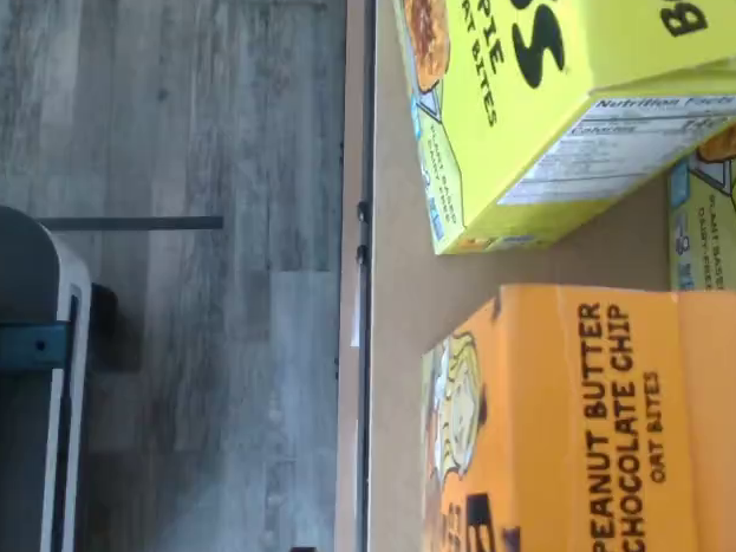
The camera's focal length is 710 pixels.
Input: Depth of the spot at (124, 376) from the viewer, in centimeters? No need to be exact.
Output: 98
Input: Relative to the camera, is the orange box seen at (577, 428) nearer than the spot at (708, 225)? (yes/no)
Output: Yes
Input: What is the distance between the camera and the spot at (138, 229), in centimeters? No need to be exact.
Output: 103
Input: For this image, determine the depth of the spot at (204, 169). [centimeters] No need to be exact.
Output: 105
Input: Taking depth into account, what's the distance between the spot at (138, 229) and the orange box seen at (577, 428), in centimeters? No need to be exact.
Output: 97
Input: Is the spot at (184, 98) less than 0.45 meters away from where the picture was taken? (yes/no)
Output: No
